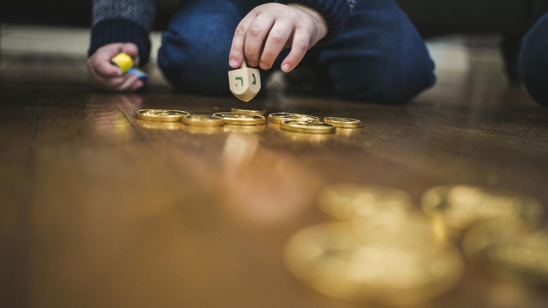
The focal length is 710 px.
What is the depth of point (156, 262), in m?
0.276
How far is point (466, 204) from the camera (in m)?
0.330
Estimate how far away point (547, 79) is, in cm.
66.8
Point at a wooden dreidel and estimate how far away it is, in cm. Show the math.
Location: (244, 82)
Endpoints: (242, 62), (248, 101)
Size in pixels = sqrt((248 - 242)^2 + (101 - 62)^2) = 39 px
Actual size ≈ 2.9 cm
Depth = focal length * actual size / size in pixels = 710 * 2.9 / 39 = 52.8 cm
